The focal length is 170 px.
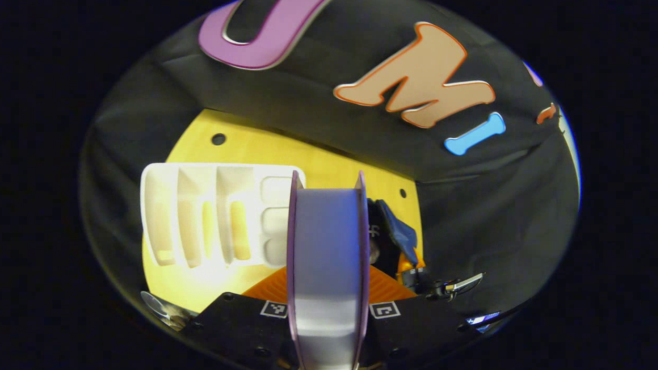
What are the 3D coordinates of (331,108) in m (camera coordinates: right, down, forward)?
(0.006, -0.193, 0.338)

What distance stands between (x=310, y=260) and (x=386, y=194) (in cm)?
68.2

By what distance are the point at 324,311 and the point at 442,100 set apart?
1.253 feet

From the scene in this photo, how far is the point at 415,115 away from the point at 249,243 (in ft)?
1.79

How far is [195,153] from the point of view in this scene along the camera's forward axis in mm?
392

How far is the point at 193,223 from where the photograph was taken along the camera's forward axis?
0.34 m

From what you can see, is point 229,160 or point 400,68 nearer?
point 400,68

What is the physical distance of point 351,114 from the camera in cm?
35.4

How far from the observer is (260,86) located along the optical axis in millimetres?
272

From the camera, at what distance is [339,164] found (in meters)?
0.64

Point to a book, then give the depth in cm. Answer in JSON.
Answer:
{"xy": [328, 249], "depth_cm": 7.8}

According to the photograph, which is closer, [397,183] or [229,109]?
[229,109]

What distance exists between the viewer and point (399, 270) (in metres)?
0.33

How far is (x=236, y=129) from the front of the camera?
486 mm

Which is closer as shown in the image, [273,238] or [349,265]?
[349,265]

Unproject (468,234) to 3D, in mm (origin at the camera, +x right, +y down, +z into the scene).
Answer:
(693, 275, 586)

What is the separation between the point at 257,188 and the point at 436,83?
40.3cm

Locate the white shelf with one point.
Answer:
(214, 218)

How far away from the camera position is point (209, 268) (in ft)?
1.05
